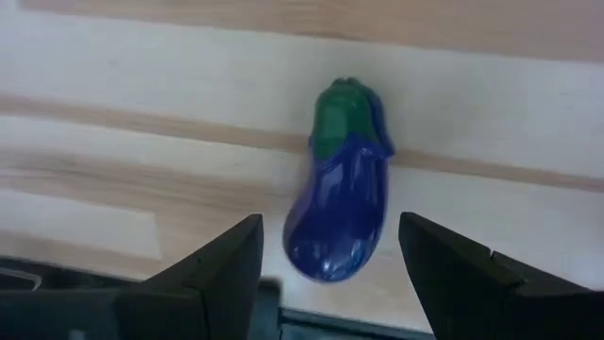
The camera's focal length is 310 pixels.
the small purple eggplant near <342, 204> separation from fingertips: 12 mm.
